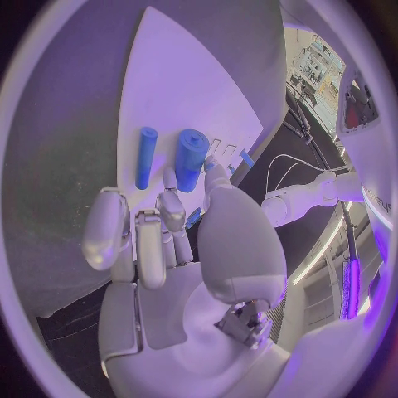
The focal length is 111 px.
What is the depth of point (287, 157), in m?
0.568
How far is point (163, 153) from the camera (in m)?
0.117
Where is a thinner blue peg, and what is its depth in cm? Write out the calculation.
Location: (146, 157)
Endpoints: (141, 189), (149, 127)
Size in the image = √((149 - 141)² + (189 - 127)²) = 63 px
Physical size ≈ 4.9 cm
Distance = focal length · physical size / size in the image = 111 · 4.9 / 63 = 8.6 cm
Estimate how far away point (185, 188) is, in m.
0.137
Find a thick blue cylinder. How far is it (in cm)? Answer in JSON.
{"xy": [190, 159], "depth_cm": 10.9}
